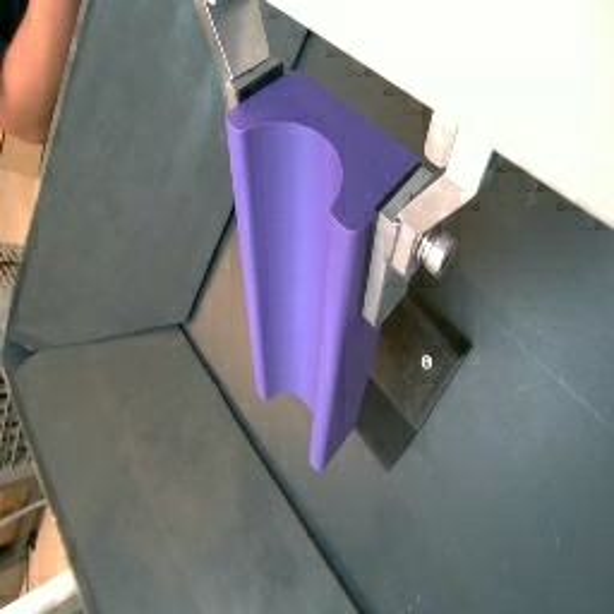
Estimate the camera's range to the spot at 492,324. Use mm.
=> It's about 316 mm away.
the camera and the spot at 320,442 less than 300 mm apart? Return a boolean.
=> true
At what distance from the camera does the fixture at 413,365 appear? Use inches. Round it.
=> The fixture at 413,365 sits about 14 in away.
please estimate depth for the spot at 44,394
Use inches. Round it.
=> It's about 19 in away.
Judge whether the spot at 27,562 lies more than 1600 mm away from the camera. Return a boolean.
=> true
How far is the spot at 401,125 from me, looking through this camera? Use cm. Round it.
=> About 36 cm.
